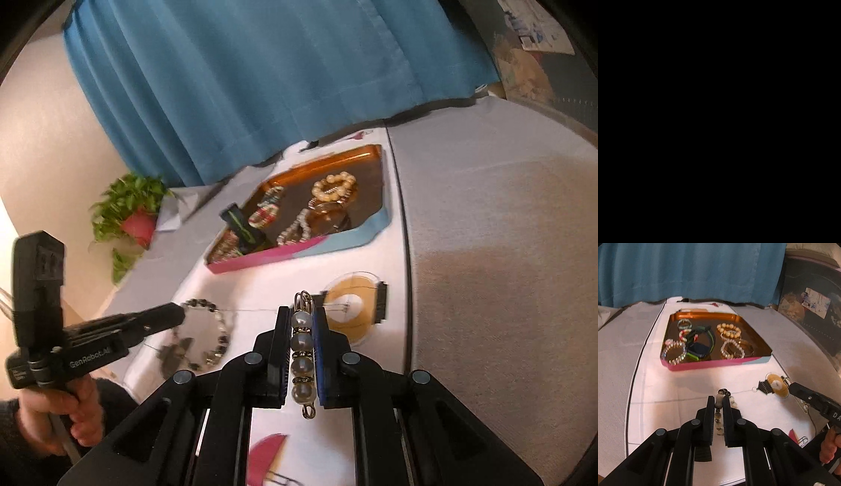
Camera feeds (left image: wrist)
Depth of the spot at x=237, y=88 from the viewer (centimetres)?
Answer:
About 51.9 centimetres.
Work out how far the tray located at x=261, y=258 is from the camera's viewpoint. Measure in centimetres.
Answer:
About 24.8 centimetres.
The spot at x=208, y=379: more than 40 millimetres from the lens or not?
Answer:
Yes.
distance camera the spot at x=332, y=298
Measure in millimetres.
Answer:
About 173 millimetres.
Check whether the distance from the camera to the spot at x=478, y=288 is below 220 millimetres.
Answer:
Yes.
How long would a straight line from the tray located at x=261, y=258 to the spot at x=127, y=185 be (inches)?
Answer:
About 28.1 inches.
